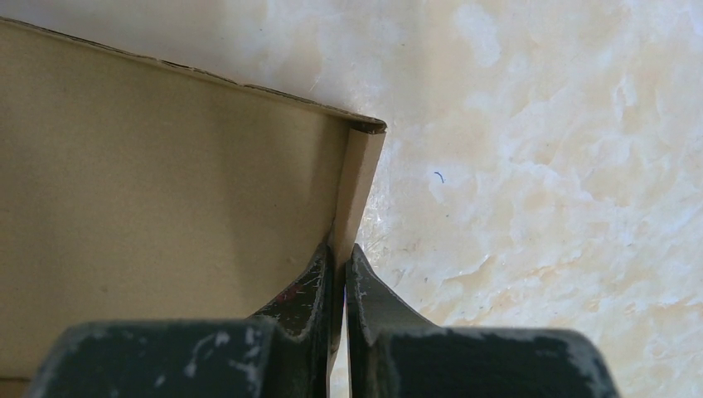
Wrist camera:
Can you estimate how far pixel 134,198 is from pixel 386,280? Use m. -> 0.108m.
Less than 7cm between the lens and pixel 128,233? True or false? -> False.
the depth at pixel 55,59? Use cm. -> 11.0cm.
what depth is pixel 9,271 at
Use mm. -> 127mm.
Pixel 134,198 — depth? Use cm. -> 12.8cm.
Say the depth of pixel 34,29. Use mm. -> 107mm.
